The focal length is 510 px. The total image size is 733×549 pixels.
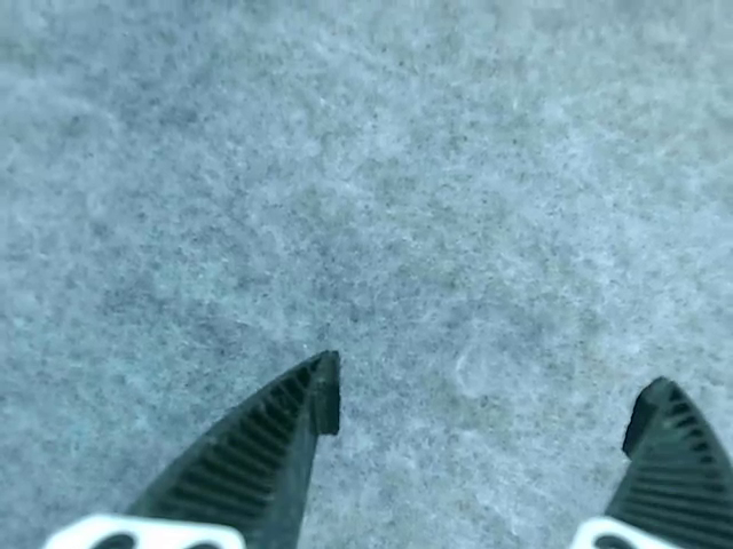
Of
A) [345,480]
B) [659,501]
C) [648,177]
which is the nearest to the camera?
[659,501]

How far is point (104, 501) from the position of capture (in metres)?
0.13

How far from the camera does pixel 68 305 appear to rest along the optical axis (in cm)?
13.8

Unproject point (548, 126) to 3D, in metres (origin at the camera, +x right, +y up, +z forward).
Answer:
(0.050, 0.044, 0.154)

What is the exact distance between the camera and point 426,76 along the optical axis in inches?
6.09

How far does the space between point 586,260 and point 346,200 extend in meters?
0.07

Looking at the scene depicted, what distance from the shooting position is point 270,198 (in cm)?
14.5

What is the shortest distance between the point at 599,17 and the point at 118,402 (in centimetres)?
18.0

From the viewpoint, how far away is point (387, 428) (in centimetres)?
13.6

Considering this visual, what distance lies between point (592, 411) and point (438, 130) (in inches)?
3.52

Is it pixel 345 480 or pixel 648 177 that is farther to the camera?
pixel 648 177

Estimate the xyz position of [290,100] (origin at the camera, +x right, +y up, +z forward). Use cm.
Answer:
(-2.6, 5.1, 15.0)

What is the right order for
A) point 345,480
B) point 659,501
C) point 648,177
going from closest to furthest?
point 659,501 → point 345,480 → point 648,177

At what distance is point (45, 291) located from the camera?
138 mm

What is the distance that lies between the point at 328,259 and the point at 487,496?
0.08 m

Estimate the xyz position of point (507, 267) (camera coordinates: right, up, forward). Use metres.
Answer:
(0.036, 0.002, 0.144)

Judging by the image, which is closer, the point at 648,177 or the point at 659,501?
the point at 659,501

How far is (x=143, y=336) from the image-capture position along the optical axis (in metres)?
0.14

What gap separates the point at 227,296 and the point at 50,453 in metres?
0.06

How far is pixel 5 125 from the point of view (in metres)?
0.14

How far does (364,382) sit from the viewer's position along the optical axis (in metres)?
0.14

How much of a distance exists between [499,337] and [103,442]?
106 mm

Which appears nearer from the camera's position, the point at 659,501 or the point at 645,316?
the point at 659,501
